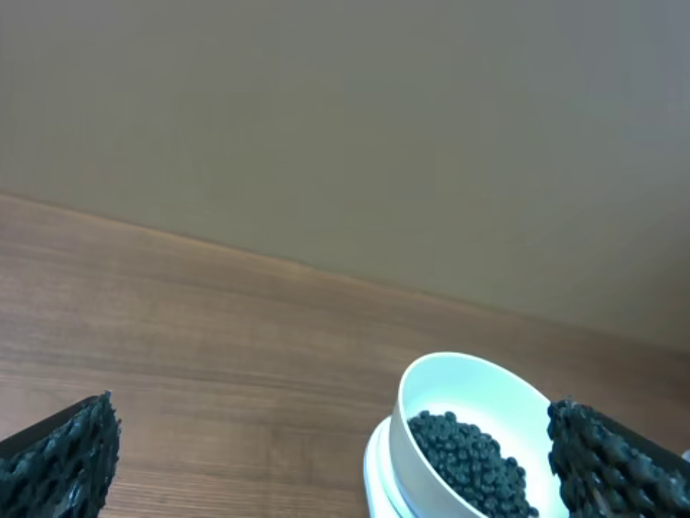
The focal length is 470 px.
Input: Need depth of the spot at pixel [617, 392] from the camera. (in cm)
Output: 66.0 centimetres
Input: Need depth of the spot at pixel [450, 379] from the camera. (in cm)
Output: 42.6 centimetres
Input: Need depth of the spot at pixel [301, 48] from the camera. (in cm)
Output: 50.6 centimetres
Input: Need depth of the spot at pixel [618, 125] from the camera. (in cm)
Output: 59.2 centimetres
